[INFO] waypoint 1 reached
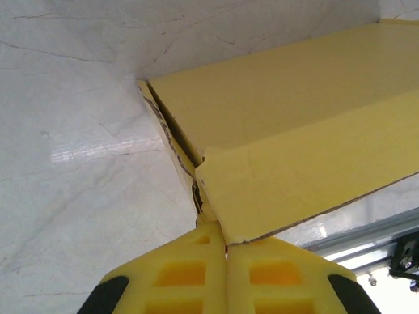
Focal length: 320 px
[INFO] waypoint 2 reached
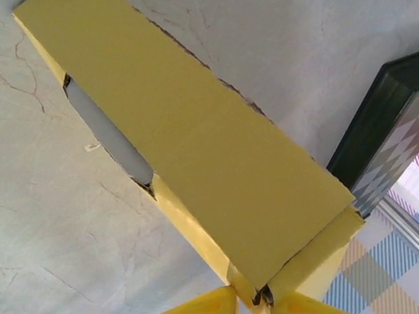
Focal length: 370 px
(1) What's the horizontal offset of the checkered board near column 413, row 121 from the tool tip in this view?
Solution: 18.4 centimetres to the right
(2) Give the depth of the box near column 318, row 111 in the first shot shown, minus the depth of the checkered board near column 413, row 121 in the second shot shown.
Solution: -27.7 centimetres
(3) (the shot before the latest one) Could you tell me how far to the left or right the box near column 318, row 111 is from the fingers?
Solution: 3.8 centimetres to the right
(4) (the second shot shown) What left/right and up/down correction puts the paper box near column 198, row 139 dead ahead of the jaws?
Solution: 1.4 centimetres to the left, 3.7 centimetres up
